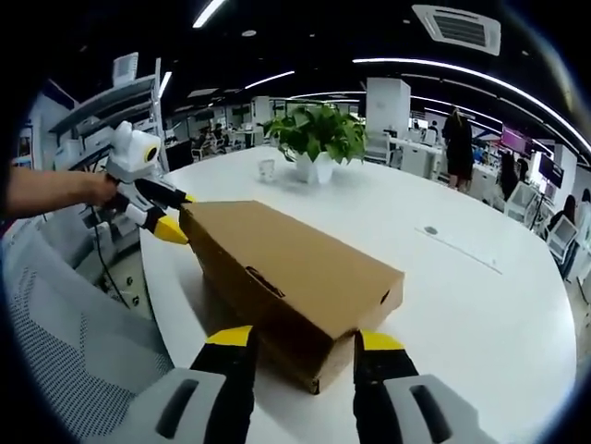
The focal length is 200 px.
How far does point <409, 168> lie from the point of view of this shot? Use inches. About 104 in.
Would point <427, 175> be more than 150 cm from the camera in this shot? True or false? True.
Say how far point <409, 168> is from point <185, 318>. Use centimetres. About 328 cm.
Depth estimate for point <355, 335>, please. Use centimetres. About 10 cm.
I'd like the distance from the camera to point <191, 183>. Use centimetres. About 85 cm.
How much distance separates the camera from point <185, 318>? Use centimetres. About 25 cm.
